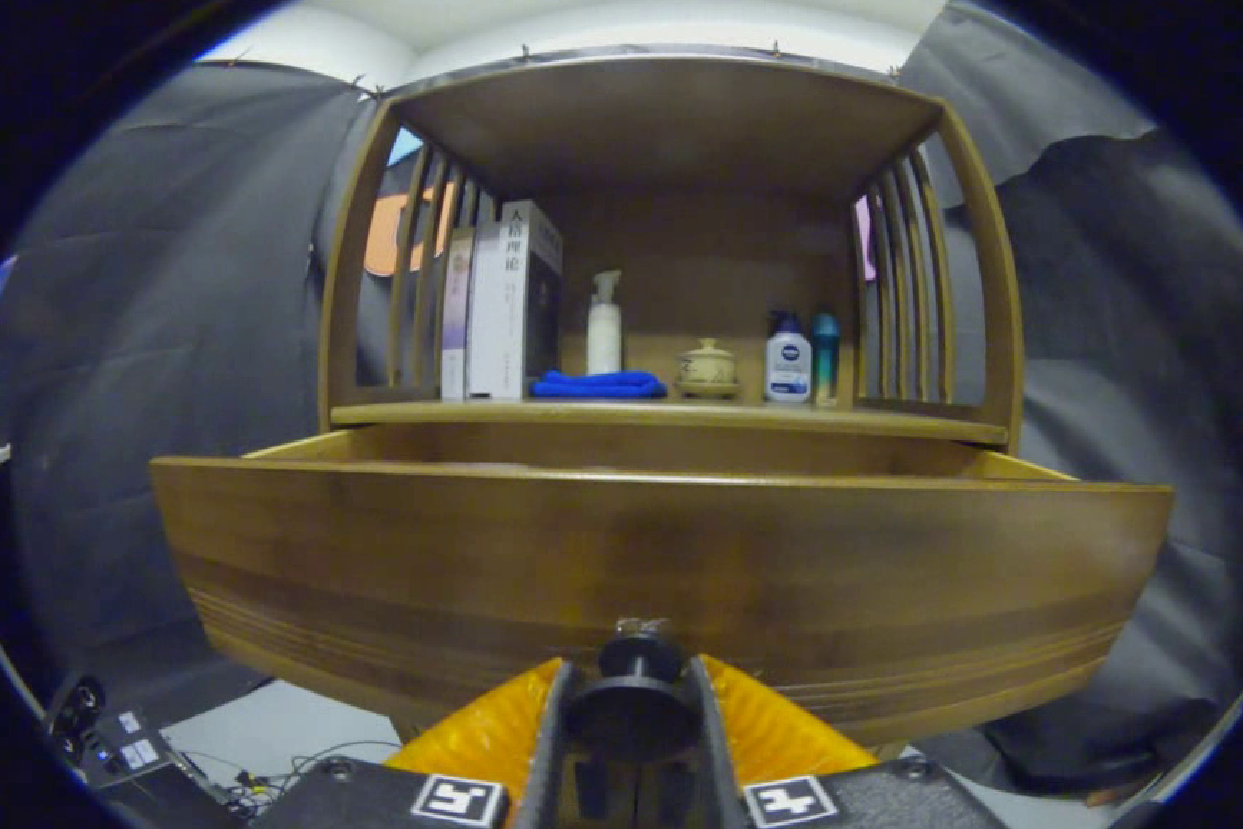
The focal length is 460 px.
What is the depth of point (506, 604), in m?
0.139
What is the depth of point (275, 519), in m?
0.139
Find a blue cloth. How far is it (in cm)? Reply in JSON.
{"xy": [605, 385], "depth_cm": 48.1}
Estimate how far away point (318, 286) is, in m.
0.860
